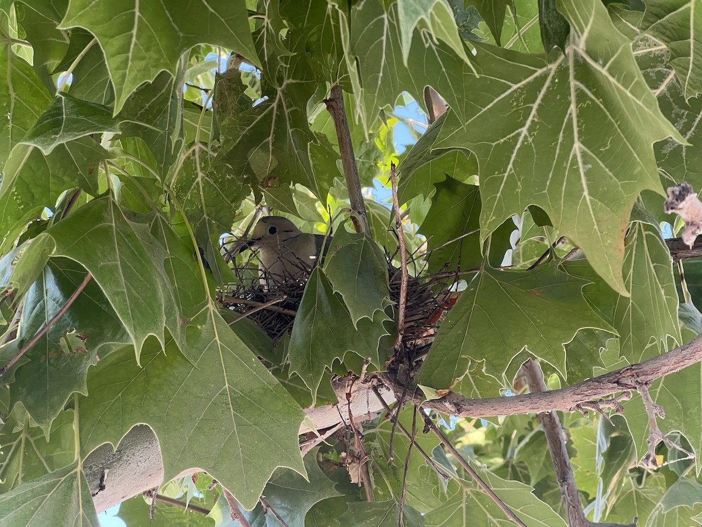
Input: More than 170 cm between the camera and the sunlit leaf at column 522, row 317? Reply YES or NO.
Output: NO.
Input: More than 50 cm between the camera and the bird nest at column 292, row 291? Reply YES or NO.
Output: YES.
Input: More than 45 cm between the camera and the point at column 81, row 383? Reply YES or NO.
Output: YES.
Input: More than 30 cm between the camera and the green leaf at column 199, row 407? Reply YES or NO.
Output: YES.
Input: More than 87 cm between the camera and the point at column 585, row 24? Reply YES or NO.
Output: NO.
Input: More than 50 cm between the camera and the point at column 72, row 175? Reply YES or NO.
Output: YES.
